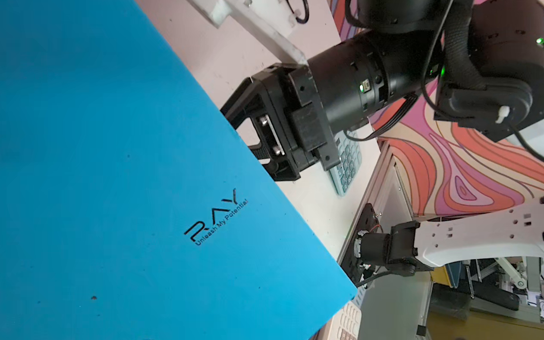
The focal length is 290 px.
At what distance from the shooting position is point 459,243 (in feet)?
1.296

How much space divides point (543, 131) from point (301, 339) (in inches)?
9.64

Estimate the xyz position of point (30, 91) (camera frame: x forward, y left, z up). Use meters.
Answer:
(0.128, 0.095, 0.028)

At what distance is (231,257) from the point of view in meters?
0.171

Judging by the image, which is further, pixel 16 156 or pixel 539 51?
pixel 539 51

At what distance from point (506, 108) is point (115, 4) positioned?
0.773 feet

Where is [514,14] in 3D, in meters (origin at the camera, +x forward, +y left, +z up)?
(0.192, -0.166, 0.099)

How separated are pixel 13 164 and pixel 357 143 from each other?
0.538m

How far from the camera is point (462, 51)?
190 millimetres

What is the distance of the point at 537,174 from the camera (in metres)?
0.608

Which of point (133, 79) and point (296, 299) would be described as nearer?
point (133, 79)

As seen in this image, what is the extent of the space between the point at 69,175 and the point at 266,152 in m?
0.118

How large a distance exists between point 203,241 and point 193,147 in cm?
5.1

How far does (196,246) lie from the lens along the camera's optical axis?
16.4cm

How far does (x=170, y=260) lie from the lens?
0.542 feet

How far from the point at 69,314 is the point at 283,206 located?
0.128 meters

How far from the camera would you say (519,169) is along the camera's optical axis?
623mm

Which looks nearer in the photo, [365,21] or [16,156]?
[16,156]

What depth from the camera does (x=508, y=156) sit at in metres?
0.620

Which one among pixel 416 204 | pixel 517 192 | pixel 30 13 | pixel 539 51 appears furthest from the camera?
pixel 416 204

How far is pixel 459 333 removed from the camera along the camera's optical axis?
209.3 centimetres

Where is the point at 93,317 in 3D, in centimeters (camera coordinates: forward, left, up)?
(16.5, 9.9, -7.8)

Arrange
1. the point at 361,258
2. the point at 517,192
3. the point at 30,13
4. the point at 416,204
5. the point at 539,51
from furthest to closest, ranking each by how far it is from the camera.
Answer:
the point at 416,204, the point at 517,192, the point at 361,258, the point at 539,51, the point at 30,13
